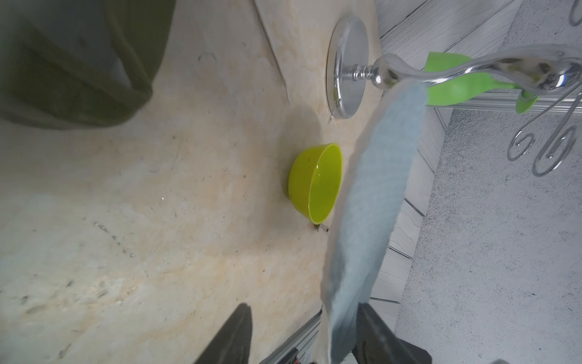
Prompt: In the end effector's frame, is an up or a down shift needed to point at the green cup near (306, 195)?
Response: down

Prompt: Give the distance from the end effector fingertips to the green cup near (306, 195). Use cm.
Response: 16.7

